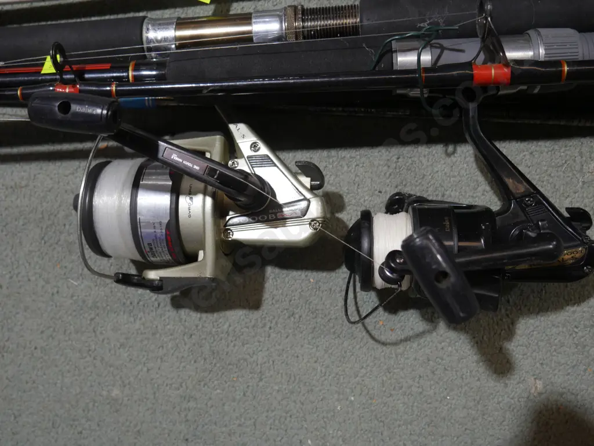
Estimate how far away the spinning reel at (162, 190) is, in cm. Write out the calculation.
Edges: (30, 120), (323, 177)
Physical size: about 17.5 cm
Size in pixels = sqrt((323 - 30)^2 + (177 - 120)^2) = 298 px
Focal length: about 620 px
Distance = focal length * physical size / size in pixels = 620 * 17.5 / 298 = 36.4 cm
